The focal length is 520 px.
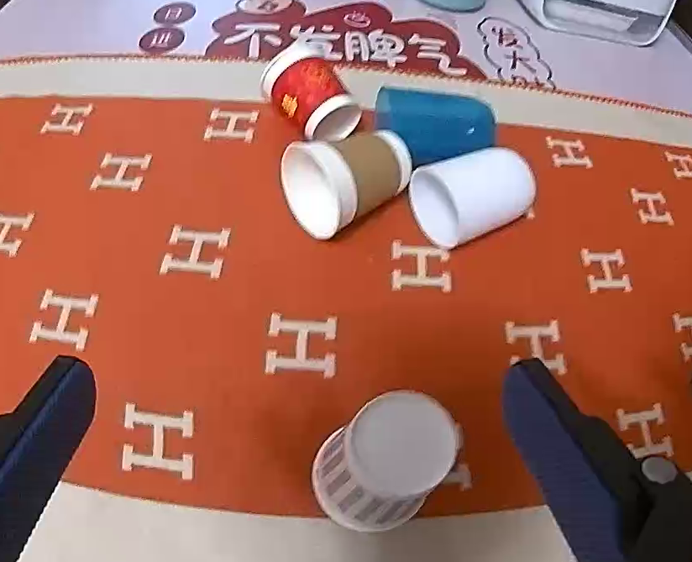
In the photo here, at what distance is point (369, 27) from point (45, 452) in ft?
2.068

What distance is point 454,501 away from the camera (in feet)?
1.007

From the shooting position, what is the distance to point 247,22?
1.896 ft

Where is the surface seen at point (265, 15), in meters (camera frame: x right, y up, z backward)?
(-0.100, 0.338, -0.593)

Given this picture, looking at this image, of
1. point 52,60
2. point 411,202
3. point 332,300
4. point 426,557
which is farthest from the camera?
point 52,60

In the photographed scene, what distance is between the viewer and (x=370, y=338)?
366 mm

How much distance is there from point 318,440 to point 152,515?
0.116 metres

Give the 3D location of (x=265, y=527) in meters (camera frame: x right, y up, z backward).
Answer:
(-0.045, -0.151, -0.285)

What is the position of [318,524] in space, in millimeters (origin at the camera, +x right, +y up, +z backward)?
(-14, -150, -291)

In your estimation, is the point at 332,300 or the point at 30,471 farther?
the point at 332,300

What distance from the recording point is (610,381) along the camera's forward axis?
362mm

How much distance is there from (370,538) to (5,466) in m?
0.260

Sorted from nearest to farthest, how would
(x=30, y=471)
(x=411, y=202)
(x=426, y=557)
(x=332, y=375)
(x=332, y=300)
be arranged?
(x=30, y=471), (x=426, y=557), (x=332, y=375), (x=332, y=300), (x=411, y=202)

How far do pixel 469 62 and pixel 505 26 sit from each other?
140mm

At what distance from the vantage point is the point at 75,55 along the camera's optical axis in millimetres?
512

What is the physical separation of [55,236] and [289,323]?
207mm

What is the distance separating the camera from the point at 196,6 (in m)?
0.594

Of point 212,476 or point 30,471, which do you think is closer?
point 30,471

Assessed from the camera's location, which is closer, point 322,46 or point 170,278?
point 170,278

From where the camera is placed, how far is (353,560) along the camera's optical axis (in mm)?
281

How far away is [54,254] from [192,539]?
24.5 cm

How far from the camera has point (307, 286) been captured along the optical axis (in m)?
0.382

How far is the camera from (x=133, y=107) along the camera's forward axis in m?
0.468
